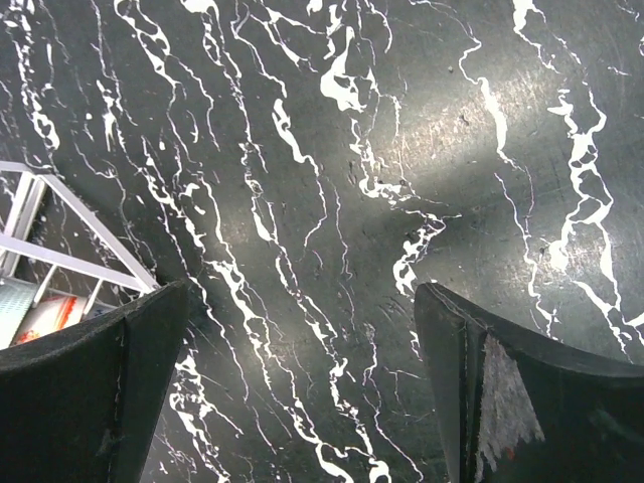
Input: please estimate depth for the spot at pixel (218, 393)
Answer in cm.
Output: Depth: 39.8 centimeters.
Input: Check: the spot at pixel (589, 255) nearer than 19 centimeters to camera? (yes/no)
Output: no
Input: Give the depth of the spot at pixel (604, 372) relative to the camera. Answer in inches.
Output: It's 2.4 inches away.
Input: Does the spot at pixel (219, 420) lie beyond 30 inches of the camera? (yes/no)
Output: no
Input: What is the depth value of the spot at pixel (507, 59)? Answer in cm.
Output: 25.1 centimeters.
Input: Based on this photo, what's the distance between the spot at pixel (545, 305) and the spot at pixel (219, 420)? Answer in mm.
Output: Around 324 millimeters, point to point.
